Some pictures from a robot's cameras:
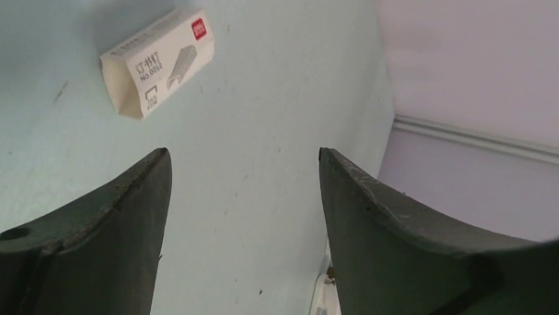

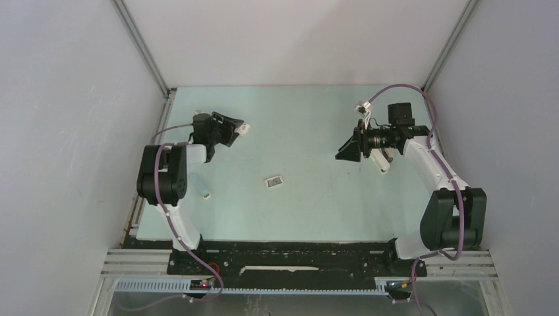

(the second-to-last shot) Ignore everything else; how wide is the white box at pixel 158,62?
Side to side, the width of the white box at pixel 158,62 is about 3.0 cm.
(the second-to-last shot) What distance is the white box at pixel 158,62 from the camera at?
From where the picture was taken, the white box at pixel 158,62 is about 16.7 cm away.
